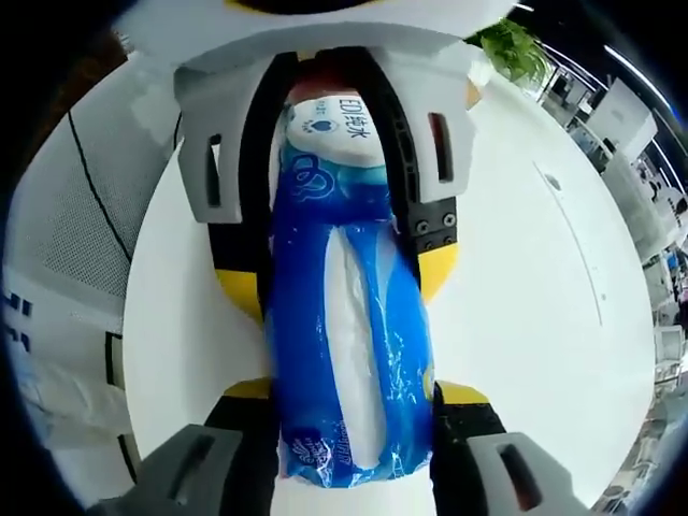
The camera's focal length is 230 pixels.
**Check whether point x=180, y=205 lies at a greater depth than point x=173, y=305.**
yes

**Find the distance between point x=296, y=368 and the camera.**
8.1 cm

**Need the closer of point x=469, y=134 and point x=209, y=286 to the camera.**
point x=469, y=134

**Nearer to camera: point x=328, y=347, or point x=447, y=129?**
point x=447, y=129

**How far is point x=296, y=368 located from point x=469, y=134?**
10.9 cm

